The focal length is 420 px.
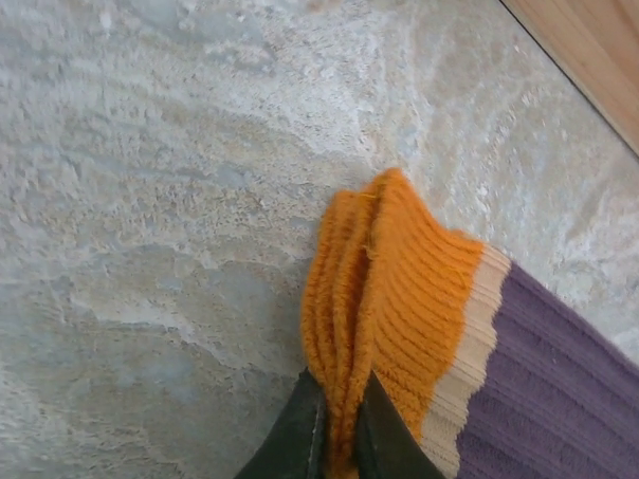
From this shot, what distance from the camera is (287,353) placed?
0.11 metres

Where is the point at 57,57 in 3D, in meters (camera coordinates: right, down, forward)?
(-0.069, -0.048, 0.109)

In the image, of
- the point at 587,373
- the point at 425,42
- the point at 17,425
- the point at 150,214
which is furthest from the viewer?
the point at 425,42

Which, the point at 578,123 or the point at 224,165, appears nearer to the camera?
the point at 224,165

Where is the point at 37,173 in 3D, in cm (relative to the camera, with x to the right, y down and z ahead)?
(-6.7, -1.5, 9.8)

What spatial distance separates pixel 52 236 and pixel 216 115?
0.174 feet

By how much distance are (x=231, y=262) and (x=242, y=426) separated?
0.130 ft

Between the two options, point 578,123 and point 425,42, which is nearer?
point 425,42

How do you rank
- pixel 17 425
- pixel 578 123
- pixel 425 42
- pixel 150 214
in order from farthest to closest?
pixel 578 123, pixel 425 42, pixel 150 214, pixel 17 425

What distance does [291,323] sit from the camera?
0.358ft

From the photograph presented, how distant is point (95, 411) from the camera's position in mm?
88

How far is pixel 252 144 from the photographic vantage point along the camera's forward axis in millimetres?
121

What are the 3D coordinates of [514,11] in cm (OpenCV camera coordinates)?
(9.3, -10.9, 19.2)

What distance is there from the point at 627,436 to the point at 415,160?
11.2 centimetres

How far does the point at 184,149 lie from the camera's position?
11.3 cm

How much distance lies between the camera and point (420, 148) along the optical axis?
14.5cm

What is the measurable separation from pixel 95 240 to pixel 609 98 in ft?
0.72

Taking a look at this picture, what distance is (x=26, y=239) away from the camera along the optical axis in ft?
0.31

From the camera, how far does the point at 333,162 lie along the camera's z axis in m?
0.13

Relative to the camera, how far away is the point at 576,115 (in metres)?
0.19

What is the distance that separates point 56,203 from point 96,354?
37 millimetres

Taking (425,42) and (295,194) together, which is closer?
(295,194)

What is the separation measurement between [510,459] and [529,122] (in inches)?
5.21
